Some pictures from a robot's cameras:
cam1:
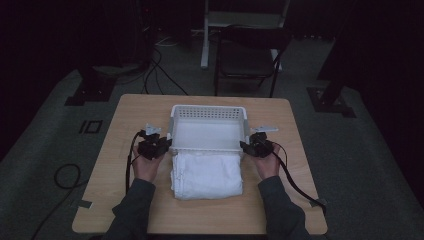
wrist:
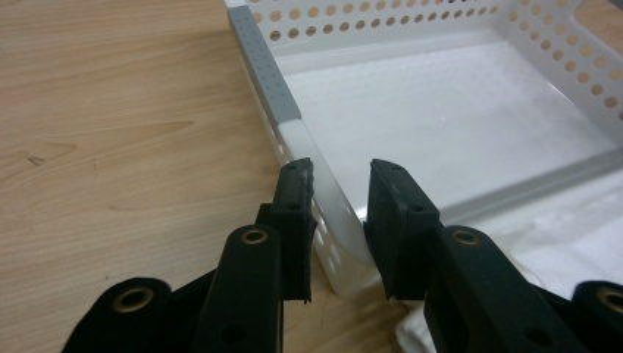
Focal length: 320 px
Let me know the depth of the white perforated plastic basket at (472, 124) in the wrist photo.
251 millimetres
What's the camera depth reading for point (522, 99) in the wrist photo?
274 millimetres
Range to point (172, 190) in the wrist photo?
193 millimetres
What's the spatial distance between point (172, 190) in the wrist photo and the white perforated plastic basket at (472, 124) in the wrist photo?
225 millimetres
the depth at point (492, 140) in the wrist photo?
244 millimetres
